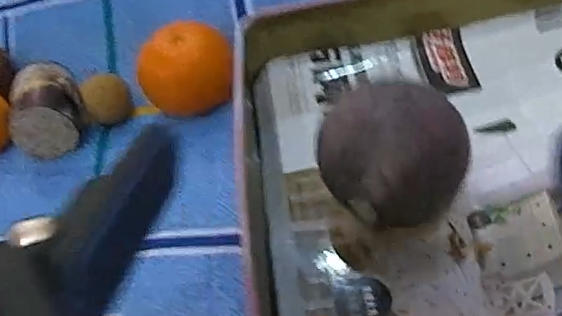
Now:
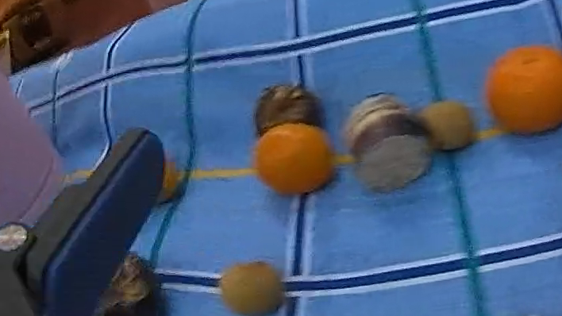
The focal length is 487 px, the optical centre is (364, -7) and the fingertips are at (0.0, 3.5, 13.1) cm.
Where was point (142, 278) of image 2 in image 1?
out of view
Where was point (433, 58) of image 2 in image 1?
[112, 26]
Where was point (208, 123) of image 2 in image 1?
out of view
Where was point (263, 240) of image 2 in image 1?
out of view
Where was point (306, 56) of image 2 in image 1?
[10, 18]
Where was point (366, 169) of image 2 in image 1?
[21, 137]
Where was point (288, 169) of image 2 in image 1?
out of view
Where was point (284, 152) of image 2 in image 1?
out of view
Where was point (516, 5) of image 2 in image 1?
out of view
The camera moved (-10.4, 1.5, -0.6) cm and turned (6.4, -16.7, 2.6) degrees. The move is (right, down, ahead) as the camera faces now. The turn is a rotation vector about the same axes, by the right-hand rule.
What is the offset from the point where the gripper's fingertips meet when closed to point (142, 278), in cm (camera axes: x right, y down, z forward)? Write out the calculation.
Same point in image 1: out of view, so can't triangulate
Depth ~ 17.5 cm
Right of the camera ~ -10.0 cm
Down from the camera ~ 12.8 cm
Offset = (right, down, depth) - fingertips = (-10.0, 12.8, 17.5) - (0.0, 3.5, 13.1) = (-10.0, 9.3, 4.4) cm
If I closed now, would that point be between the fingertips? no
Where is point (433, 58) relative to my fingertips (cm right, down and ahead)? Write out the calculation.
Same point in image 1: (112, 26)
Lens distortion: too large to triangulate
Depth ~ 27.9 cm
Right of the camera = (x - centre x) * depth / focal length = (433 - 364) * 27.9 / 487 = 4.0 cm
Down from the camera = (y - centre y) * depth / focal length = (58 - (-7)) * 27.9 / 487 = 3.7 cm
Offset = (right, down, depth) - fingertips = (4.0, 3.7, 27.9) - (0.0, 3.5, 13.1) = (4.0, 0.2, 14.8) cm
If I closed now, would that point be between the fingertips? no
